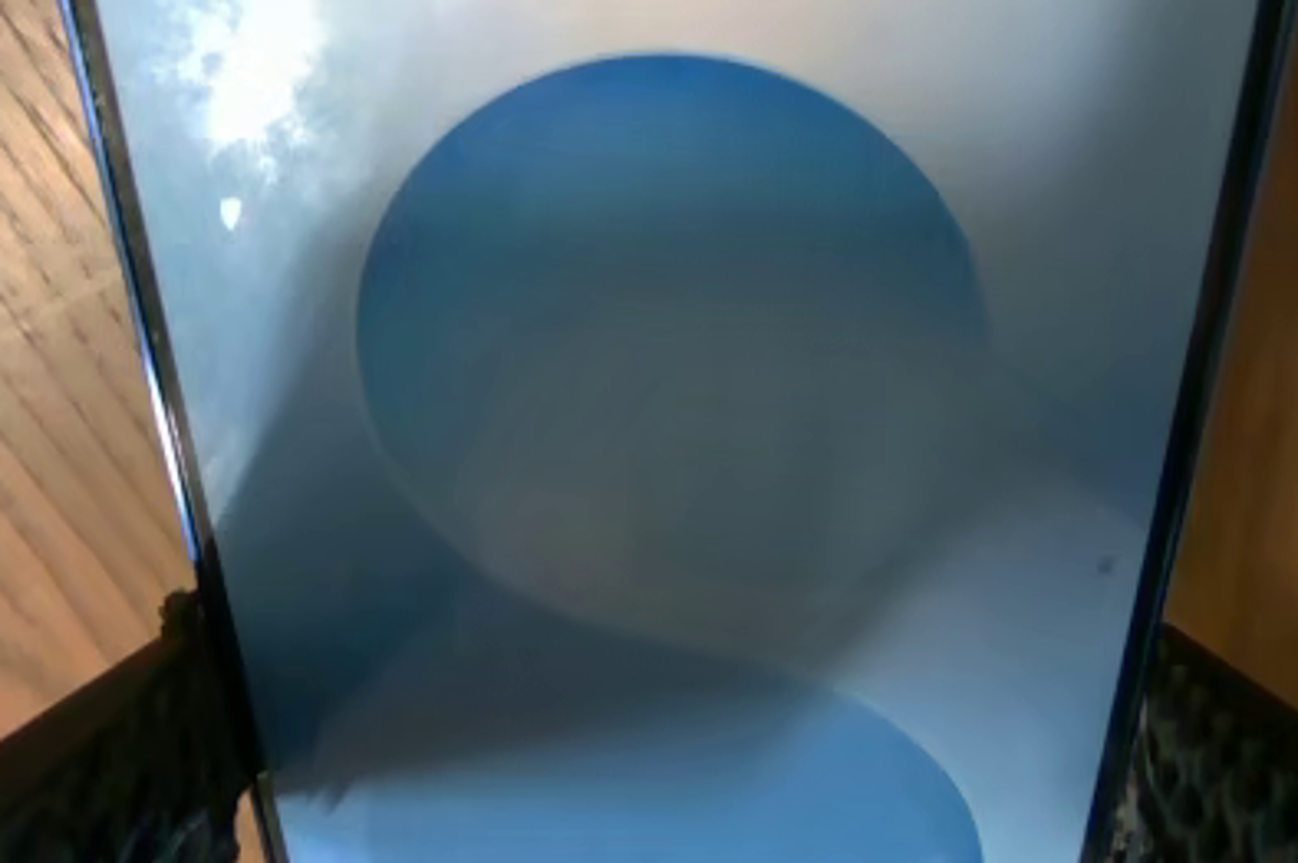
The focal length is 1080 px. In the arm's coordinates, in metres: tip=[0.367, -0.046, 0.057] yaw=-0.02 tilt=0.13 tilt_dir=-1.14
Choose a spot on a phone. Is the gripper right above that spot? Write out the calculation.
Phone: at (680, 57)
Going straight down, the gripper lands at: (673, 689)
Offset right in the image ≈ 0.001 m
Offset up in the image ≈ 0.055 m
Image right, in the arm's axes = (cos(yaw), sin(yaw)) = (cos(-0.02), sin(-0.02)) = (1.000, -0.020)
Image up, in the arm's axes = (-sin(yaw), cos(yaw)) = (0.020, 1.000)
Move = offset right × image right + offset up × image up = 0.001 × (1.000, -0.020) + 0.055 × (0.020, 1.000) = (0.002, 0.055) m
Target = tip + move = (0.367, -0.046) + (0.002, 0.055) = (0.369, 0.009) m
Distance to move = √(0.002² + 0.055²) = 0.055 m
Lined up (within 0.02 m)? 0.055 ≥ 0.02, so no
